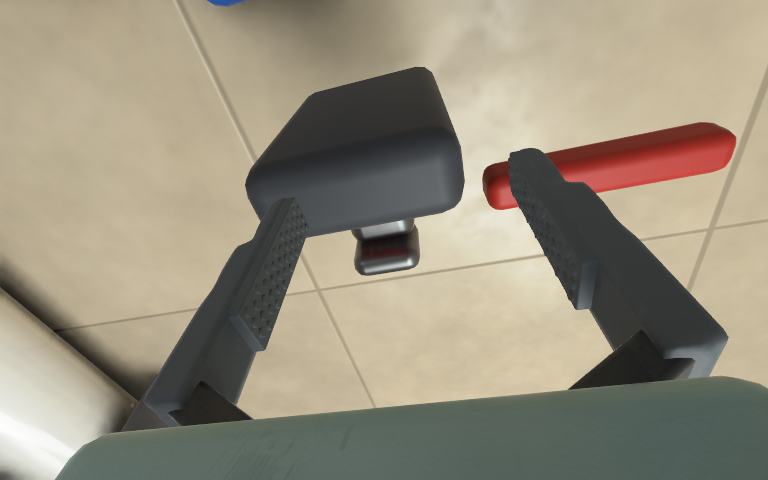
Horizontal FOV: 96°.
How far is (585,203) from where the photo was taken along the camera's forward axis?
88mm

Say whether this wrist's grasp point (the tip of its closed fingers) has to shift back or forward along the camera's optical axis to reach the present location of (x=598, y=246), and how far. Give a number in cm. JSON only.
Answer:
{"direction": "back", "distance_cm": 5.9}

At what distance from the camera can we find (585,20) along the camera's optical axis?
1.176 feet

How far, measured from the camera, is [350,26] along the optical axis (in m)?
0.369

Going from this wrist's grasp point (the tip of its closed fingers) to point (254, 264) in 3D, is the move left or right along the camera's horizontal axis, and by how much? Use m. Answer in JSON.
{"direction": "left", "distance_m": 0.045}

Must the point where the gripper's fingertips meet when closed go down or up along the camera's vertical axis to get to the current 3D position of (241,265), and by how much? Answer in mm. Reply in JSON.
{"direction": "down", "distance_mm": 26}

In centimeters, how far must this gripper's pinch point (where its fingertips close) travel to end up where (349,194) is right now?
5.4

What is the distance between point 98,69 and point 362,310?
49.0 centimetres

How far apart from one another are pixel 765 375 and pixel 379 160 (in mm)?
984

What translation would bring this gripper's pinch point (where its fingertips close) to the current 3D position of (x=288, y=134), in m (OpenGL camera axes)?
(-0.067, 0.048, -0.086)

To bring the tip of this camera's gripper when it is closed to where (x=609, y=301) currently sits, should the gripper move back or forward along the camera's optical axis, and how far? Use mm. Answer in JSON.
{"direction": "back", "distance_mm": 62}

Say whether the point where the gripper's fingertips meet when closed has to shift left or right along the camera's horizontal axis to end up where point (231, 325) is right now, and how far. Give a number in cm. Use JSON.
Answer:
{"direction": "left", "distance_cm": 4.5}

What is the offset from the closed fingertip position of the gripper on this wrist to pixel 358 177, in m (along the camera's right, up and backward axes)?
(-0.019, 0.013, -0.042)

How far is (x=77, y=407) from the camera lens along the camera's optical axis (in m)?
0.639

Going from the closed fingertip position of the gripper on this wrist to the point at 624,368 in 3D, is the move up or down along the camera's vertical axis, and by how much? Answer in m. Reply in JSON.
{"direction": "down", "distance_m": 0.039}

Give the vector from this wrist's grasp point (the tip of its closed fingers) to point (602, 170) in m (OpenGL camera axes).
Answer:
(0.141, 0.029, -0.102)

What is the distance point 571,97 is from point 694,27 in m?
0.124

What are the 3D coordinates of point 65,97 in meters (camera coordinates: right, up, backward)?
(-0.385, 0.172, -0.422)

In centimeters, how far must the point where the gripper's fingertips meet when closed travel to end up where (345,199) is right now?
5.6

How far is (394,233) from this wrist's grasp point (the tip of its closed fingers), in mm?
124
